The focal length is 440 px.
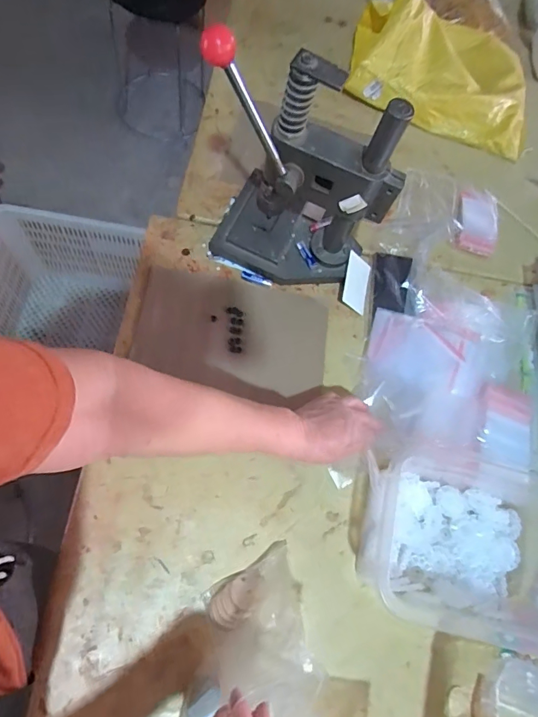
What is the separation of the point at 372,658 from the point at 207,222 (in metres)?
0.660

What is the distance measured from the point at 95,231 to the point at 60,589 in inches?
38.20

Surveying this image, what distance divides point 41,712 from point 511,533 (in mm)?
594

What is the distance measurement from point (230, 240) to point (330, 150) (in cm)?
20.7

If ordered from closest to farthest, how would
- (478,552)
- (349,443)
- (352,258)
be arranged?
(349,443) → (478,552) → (352,258)

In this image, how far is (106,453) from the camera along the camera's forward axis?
1.156 ft

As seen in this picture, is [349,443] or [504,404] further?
[504,404]

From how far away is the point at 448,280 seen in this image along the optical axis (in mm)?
712

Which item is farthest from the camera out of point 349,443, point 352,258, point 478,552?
point 352,258

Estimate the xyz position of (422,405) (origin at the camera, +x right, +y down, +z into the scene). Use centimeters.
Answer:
(21.6, 6.6, 61.4)

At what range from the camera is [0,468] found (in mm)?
265

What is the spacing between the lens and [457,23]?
924mm

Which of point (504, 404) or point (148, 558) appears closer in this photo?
point (148, 558)

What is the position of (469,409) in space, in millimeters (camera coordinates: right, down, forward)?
(274, 69, 598)

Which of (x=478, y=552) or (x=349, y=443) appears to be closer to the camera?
(x=349, y=443)

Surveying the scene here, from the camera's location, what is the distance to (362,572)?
55.8 cm

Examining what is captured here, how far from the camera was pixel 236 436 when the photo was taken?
0.421 m

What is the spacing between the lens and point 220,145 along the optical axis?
791 millimetres

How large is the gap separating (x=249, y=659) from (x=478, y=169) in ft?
2.981

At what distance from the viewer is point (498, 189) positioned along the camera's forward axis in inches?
33.20

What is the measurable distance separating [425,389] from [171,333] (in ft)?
1.219

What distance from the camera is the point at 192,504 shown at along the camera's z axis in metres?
0.571

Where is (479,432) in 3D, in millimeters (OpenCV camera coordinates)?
(277, 96, 575)
